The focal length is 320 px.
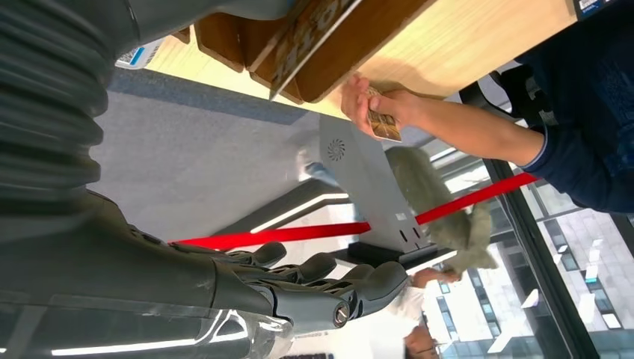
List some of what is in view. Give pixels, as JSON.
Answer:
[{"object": "card", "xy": [312, 28]}]

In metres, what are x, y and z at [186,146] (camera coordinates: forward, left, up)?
(2.099, 0.849, 0.245)

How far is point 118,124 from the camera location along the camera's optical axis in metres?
1.670

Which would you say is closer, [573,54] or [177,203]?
[573,54]

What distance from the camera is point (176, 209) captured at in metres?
3.298

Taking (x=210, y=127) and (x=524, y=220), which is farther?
(x=524, y=220)

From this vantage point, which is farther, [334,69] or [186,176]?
[186,176]

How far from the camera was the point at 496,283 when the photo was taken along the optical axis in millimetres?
3455

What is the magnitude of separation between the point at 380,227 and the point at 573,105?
714 mm

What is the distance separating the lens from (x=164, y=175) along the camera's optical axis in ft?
8.001

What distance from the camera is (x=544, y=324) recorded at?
10.343 feet

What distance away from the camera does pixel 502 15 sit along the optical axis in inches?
14.50

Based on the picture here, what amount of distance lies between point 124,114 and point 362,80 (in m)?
1.596

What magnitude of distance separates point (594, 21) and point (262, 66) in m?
0.762

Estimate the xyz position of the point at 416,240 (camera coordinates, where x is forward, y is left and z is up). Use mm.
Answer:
(1227, -383, -216)

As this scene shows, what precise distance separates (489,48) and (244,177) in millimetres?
2648

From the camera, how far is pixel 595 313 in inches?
114.35

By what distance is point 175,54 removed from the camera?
0.286 m
